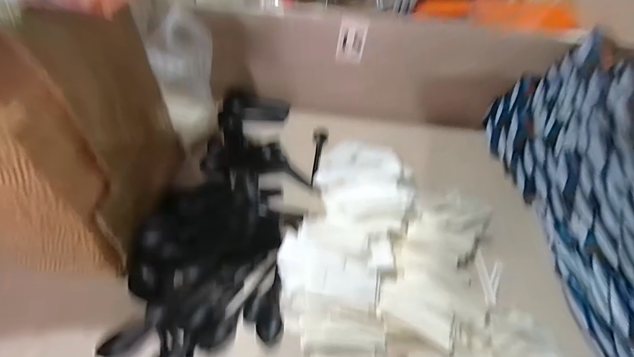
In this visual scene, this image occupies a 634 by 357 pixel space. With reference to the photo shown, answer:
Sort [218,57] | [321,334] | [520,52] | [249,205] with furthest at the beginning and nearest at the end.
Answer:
[218,57] → [520,52] → [249,205] → [321,334]

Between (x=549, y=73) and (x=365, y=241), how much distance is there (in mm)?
451

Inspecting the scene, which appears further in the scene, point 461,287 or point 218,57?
point 218,57

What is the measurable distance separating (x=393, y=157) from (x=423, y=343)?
0.947ft

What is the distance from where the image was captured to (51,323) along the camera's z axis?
39.7cm

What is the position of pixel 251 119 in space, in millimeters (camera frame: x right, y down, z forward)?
(-142, -127, 646)

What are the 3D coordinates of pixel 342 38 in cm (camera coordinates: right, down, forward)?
(4.7, -25.8, 55.0)

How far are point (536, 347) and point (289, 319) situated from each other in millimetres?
324

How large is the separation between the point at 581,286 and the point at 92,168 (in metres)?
0.64

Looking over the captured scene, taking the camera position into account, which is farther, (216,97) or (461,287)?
(216,97)

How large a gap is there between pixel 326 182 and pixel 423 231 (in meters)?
0.18

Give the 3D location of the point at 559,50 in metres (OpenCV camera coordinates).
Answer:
(0.425, -0.225, 0.522)

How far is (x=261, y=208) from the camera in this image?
1.640 feet

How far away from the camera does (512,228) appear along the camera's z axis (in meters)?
0.57

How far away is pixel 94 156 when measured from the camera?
13.10 inches

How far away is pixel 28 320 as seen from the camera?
0.40 meters

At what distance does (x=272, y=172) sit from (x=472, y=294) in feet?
1.22

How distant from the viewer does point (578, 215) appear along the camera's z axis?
16.81 inches

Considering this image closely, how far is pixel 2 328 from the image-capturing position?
38.8cm

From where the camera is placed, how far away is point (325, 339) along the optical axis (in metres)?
0.39

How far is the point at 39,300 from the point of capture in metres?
0.40

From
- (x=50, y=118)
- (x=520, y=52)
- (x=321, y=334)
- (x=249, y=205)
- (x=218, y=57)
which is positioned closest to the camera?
(x=50, y=118)

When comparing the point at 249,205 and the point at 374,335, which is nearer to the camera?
the point at 374,335
